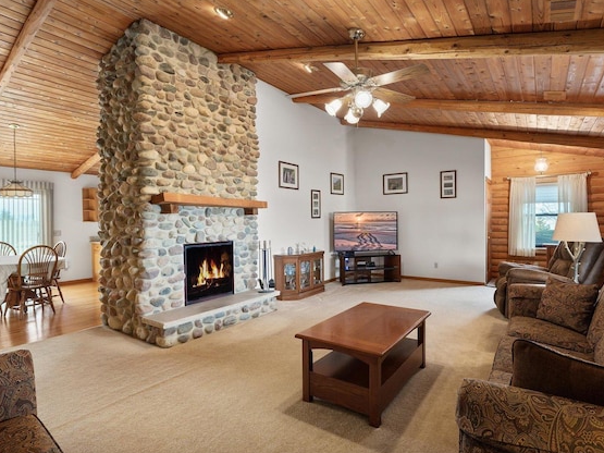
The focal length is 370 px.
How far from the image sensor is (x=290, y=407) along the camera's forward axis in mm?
2526

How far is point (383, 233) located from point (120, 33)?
5.43m

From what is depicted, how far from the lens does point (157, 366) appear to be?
3252mm

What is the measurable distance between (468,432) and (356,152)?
24.1ft

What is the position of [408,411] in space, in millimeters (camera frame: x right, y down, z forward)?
(710, 1230, 2472)

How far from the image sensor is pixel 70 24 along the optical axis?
3.72 meters

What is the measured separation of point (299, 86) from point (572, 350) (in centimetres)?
505

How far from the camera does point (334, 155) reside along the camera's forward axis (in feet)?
25.3

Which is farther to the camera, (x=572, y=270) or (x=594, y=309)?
(x=572, y=270)

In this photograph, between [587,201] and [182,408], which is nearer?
[182,408]

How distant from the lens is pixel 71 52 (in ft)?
13.6

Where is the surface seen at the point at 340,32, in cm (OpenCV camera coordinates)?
(38, -193, 368)

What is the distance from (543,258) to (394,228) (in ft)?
10.3

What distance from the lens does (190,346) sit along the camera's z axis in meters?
3.75

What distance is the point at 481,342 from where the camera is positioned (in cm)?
378

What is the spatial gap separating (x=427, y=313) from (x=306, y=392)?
131 cm

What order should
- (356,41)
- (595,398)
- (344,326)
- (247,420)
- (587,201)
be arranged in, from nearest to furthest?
(595,398) < (247,420) < (344,326) < (356,41) < (587,201)

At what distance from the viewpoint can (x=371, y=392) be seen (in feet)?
7.52

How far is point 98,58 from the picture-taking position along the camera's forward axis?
4.37 meters

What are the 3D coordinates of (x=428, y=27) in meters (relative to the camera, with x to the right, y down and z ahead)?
(1.12, -1.77, 3.31)

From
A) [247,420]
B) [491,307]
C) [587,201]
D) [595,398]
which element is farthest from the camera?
[587,201]

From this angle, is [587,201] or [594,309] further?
[587,201]

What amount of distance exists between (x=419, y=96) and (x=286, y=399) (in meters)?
4.38
